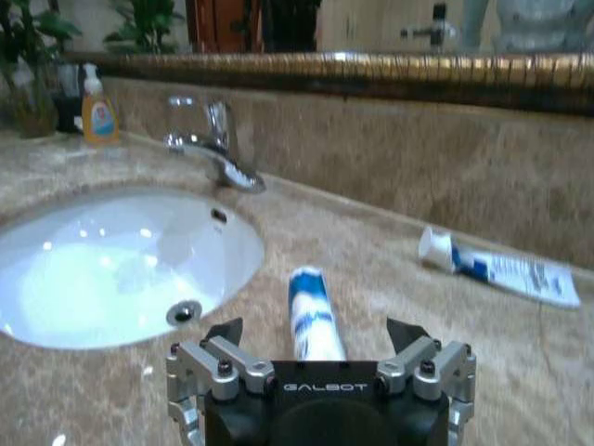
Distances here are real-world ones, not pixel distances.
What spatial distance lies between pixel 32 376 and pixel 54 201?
1.432ft

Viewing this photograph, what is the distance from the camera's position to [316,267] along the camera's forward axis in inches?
14.45

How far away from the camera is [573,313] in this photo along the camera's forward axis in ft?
0.951

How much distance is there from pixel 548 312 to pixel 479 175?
5.99 inches

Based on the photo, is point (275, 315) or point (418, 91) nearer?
point (275, 315)

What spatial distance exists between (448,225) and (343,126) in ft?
0.659

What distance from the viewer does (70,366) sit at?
0.799 feet

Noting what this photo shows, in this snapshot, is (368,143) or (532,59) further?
(368,143)

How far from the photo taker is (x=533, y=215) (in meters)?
0.362

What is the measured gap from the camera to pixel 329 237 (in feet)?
1.396

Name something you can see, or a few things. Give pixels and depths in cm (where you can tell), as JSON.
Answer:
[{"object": "oval white sink", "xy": [111, 269]}, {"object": "orange-liquid bottle", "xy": [97, 111], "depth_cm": 85.4}, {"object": "chrome faucet", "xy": [209, 139]}]

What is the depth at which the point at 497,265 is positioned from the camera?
0.343 metres

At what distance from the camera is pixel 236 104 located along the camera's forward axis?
0.657 m

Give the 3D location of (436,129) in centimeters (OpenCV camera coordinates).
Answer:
(19.2, -10.4, 41.4)

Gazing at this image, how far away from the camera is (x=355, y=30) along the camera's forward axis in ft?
7.232

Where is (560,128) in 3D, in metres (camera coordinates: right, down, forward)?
(0.295, -0.085, 0.333)

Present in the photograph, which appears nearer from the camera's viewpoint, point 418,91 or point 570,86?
point 570,86

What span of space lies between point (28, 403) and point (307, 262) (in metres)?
0.268
